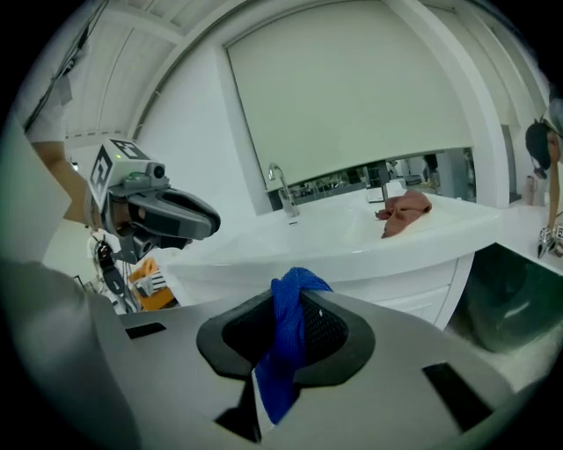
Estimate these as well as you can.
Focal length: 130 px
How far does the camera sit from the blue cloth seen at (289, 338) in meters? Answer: around 0.08 meters
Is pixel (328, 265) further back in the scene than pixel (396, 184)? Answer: no
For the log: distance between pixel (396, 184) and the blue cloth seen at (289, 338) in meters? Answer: around 0.68 meters
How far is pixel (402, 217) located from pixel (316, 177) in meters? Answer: around 0.64 meters
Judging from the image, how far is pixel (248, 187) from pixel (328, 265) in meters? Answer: around 0.70 meters
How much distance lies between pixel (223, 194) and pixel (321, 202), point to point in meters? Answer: around 0.65 meters
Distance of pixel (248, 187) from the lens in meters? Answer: around 0.77 meters
